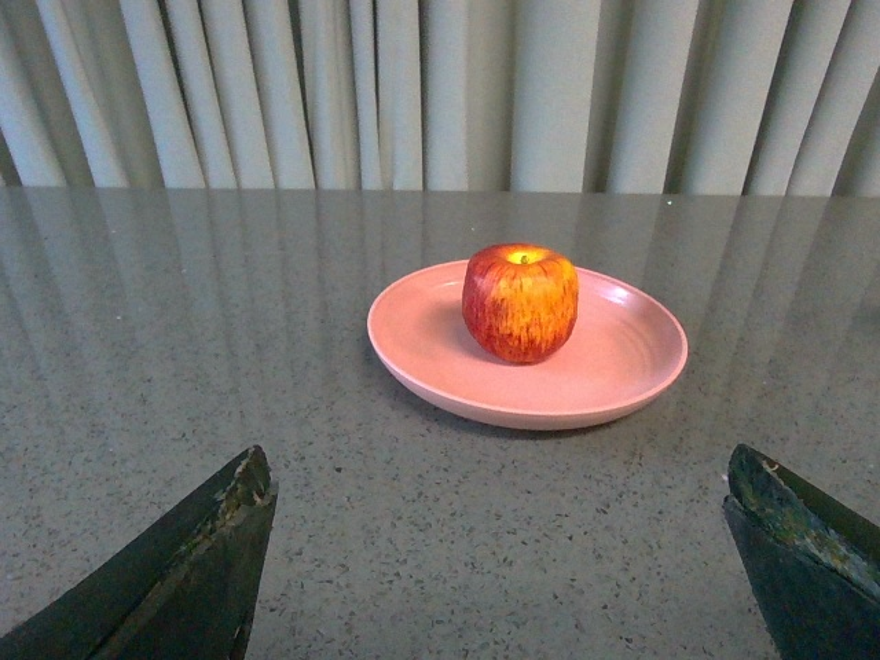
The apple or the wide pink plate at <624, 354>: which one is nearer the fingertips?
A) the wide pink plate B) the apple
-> B)
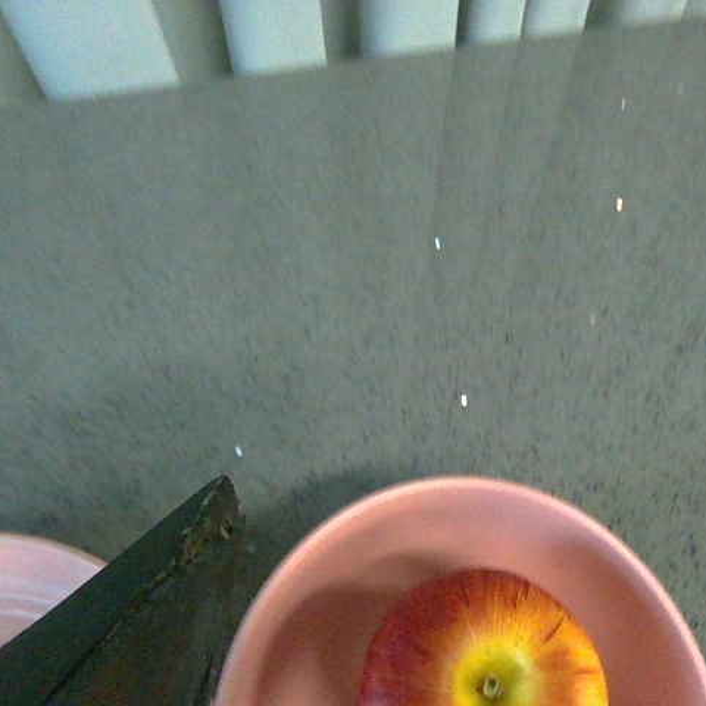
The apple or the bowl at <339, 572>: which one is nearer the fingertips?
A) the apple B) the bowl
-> A)
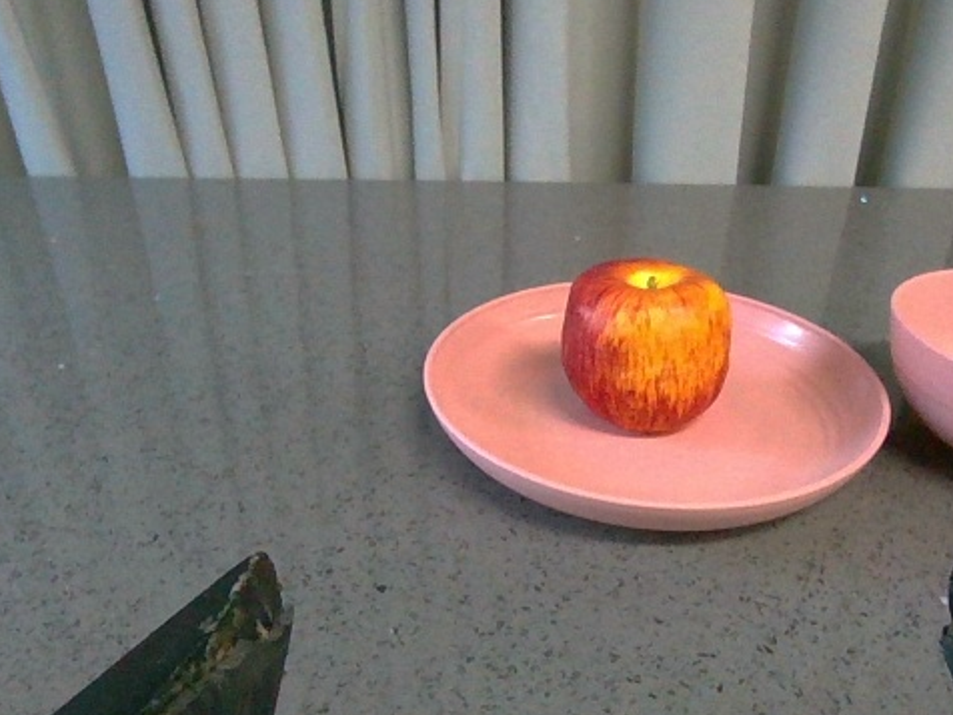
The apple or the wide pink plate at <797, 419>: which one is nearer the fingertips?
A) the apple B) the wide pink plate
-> A)
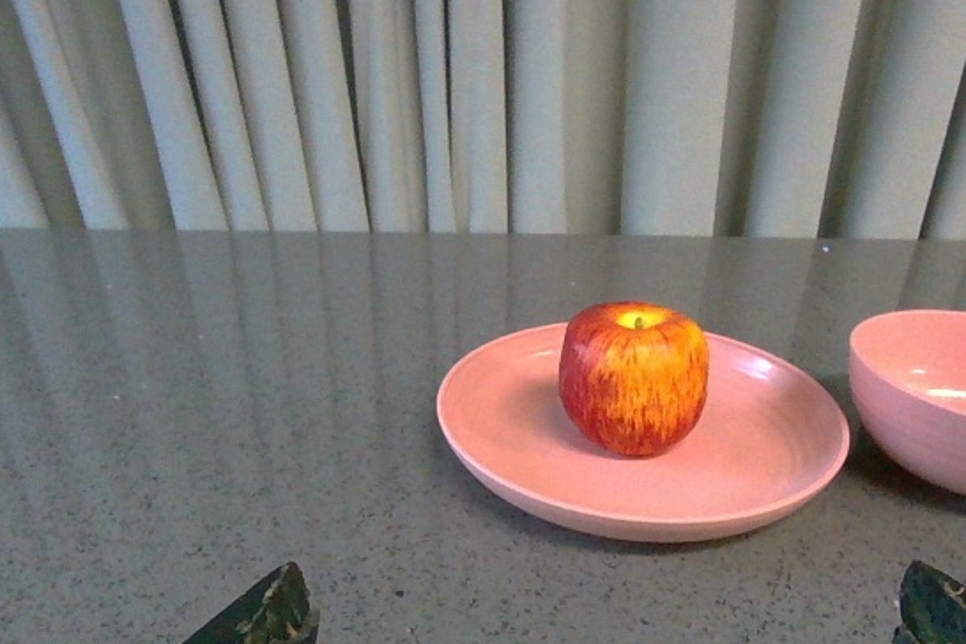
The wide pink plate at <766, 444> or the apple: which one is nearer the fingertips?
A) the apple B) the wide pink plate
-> A)
